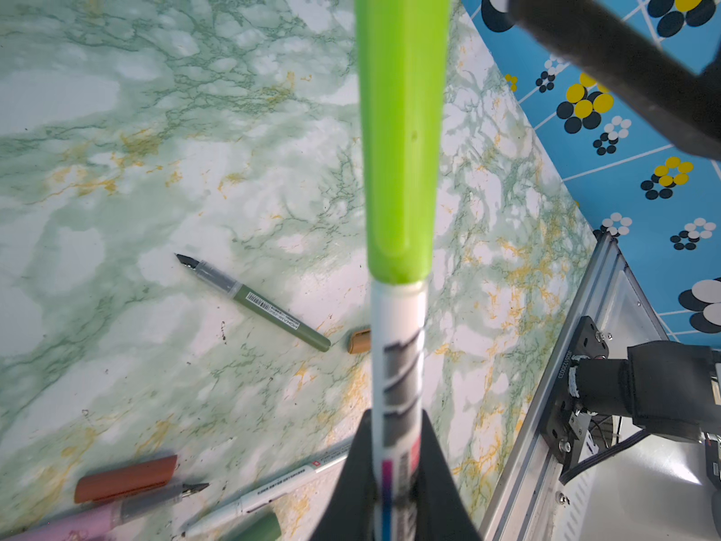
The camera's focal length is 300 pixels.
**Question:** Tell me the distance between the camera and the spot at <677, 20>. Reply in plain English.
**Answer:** Looks like 0.344 metres.

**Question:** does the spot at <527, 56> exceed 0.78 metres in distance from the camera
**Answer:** nope

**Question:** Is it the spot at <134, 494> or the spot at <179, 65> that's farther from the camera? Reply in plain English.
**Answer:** The spot at <179, 65>, by depth.

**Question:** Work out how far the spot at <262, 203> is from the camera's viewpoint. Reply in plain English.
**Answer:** Around 0.254 metres.

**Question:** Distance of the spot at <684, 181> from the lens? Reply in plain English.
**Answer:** 0.422 metres from the camera.

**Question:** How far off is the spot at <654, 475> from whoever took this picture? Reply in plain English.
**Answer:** I'd say 0.431 metres.

